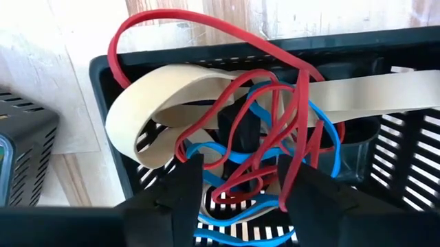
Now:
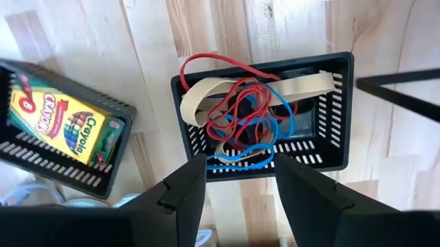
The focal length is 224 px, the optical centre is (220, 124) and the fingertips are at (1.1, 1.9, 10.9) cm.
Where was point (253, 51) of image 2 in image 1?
[271, 25]
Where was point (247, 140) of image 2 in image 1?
[248, 188]
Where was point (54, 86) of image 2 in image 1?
out of view
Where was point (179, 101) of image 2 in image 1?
[107, 108]
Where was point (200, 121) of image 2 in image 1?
[152, 155]
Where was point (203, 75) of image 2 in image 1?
[162, 60]
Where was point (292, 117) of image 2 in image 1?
[338, 150]
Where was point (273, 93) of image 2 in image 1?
[309, 105]
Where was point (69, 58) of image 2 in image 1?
out of view
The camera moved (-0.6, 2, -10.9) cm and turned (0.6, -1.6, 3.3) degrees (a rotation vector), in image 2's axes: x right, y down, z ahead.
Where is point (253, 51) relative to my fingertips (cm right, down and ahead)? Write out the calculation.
Match in image 1: (271, 25)
Lens distortion: small
With the camera's turn undone = (271, 25) rotated by (-0.6, 1.6, -3.3) degrees = (272, 24)
Parallax in y = 24 - 51 = -27 px
Pixels from centre = 24 - 124 = -100 px
Depth = (focal length * move down - pixels from centre * move ahead) / parallax = (224 * 2 - (-100) * (-10.9)) / (-27) = (448 - 1090) / (-27) = -642 / (-27) = 23.8 cm
Right of the camera = (x - centre x) * depth / focal length = (253 - 220) * 23.8 / 224 = 3.5 cm
Down from the camera = (y - centre y) * depth / focal length = (51 - 124) * 23.8 / 224 = -7.8 cm
From the fingertips = (right, down, depth) - fingertips = (3.5, -7.8, 23.8) - (1.1, 1.9, 10.9) = (2.4, -9.7, 12.9) cm
Is that point where the fingertips would close? no
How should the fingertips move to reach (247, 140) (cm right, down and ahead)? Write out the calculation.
Match in image 1: (248, 188)
Lens distortion: small
With the camera's turn undone = (248, 188) rotated by (-0.6, 1.6, -3.3) degrees = (258, 189)
Parallax in y = 189 - 140 = 49 px
Pixels from centre = 189 - 124 = 65 px
Depth = (focal length * move down - pixels from centre * move ahead) / parallax = (224 * 2 - 65 * (-10.9)) / 49 = (448 - (-708.5)) / 49 = 1156.5 / 49 = 23.6 cm
Right of the camera = (x - centre x) * depth / focal length = (247 - 220) * 23.6 / 224 = 2.8 cm
Down from the camera = (y - centre y) * depth / focal length = (140 - 124) * 23.6 / 224 = 1.7 cm
From the fingertips = (right, down, depth) - fingertips = (2.8, 1.7, 23.6) - (1.1, 1.9, 10.9) = (1.7, -0.2, 12.7) cm
Is that point where the fingertips would close? no
